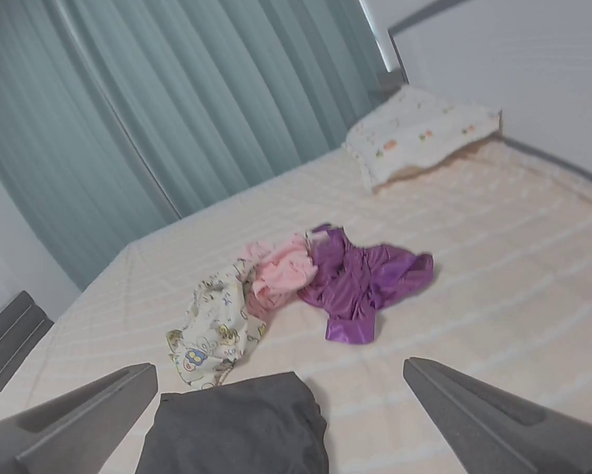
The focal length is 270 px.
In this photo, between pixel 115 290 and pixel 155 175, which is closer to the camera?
pixel 115 290

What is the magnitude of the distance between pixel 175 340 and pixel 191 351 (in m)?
0.057

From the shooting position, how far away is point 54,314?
196.3 centimetres

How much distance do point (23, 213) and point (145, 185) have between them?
4.989ft

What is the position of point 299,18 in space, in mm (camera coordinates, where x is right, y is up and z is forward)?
(41, 1250, 1302)

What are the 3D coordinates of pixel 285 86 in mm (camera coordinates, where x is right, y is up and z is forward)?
(-54, 902, 1500)

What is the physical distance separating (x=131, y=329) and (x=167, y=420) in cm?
43.8

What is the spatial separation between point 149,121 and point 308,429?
189.5 cm

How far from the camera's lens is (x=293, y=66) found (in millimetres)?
1446

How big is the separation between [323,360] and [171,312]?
0.489 m

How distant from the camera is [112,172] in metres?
1.731

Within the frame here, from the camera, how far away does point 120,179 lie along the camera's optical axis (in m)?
1.761

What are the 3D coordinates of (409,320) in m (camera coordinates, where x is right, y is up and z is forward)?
(0.177, -0.129, 0.400)

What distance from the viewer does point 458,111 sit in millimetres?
721

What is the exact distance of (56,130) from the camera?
1528mm

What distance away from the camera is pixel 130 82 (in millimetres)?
1422

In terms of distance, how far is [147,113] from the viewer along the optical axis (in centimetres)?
153.6

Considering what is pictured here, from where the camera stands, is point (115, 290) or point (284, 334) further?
point (115, 290)

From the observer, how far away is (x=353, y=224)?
699mm

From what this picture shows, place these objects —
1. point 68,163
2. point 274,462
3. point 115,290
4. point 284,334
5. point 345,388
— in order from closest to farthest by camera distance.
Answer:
point 274,462 → point 345,388 → point 284,334 → point 115,290 → point 68,163

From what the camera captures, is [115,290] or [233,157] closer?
[115,290]

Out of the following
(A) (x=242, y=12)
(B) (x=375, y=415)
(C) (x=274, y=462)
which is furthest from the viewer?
(A) (x=242, y=12)

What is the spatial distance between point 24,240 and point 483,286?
10.523 feet
